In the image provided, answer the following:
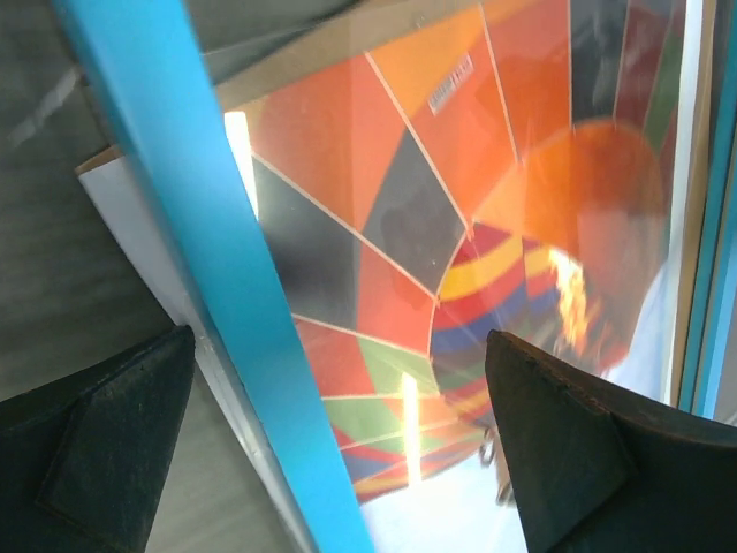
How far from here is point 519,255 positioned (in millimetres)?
235

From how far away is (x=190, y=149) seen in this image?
0.119m

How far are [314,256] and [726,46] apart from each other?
28.7cm

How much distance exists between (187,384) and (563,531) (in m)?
0.103

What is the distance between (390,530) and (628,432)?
7.33 inches

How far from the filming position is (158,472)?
12.1cm

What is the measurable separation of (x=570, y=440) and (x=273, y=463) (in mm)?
107

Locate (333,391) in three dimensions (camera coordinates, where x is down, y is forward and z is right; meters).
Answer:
(0.043, 0.188, -0.013)

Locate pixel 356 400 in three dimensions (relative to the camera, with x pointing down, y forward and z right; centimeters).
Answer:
(4.9, 19.6, -0.5)

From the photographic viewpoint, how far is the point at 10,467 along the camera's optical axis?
6.7 centimetres

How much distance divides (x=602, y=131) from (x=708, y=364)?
26.0cm

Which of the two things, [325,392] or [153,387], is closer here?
[153,387]

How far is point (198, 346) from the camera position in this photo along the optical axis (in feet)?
0.486

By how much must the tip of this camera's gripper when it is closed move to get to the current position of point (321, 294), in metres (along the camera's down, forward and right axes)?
(-0.013, 0.023, -0.007)

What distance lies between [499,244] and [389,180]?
0.236 ft

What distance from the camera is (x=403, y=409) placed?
216 millimetres

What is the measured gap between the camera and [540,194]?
0.233 metres

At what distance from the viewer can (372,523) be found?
22.3 cm

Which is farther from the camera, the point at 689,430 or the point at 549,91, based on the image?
the point at 549,91

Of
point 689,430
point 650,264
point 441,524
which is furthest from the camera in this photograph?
point 650,264

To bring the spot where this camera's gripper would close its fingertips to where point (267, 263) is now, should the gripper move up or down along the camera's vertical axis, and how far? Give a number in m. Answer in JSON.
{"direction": "up", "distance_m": 0.023}

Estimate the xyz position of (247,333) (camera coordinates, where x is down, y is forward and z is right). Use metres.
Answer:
(0.016, 0.141, -0.035)

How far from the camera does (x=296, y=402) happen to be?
0.161 m

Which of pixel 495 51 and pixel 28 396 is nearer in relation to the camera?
pixel 28 396

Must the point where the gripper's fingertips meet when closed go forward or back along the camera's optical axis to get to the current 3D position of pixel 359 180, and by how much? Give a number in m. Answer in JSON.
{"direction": "forward", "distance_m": 0.020}

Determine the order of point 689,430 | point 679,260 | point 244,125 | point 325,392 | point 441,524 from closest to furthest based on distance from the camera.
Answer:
point 689,430, point 244,125, point 325,392, point 441,524, point 679,260

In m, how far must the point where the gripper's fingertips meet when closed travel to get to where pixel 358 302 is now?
0.036
